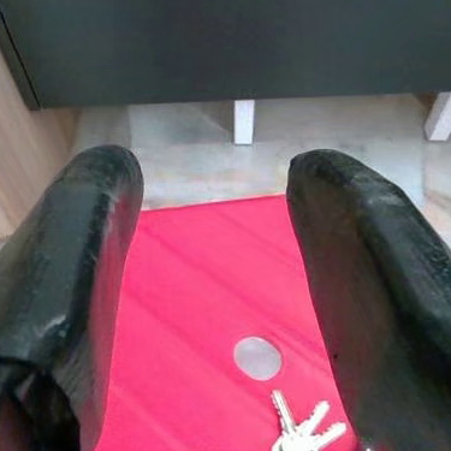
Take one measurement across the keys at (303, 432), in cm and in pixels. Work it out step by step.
Real span ≈ 3.9 cm
Endpoints: (280, 432), (344, 432)
Span in pixels = 344 - 280 = 64 px
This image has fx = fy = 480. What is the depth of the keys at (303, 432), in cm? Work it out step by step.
Distance from the camera = focal length · real span / span in pixels = 480 · 3.9 / 64 = 29.2 cm
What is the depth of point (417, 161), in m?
0.995
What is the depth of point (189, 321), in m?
0.352
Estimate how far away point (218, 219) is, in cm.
40.8
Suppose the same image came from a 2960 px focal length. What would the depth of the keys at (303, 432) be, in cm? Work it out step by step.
Distance from the camera = focal length · real span / span in pixels = 2960 · 3.9 / 64 = 180.4 cm
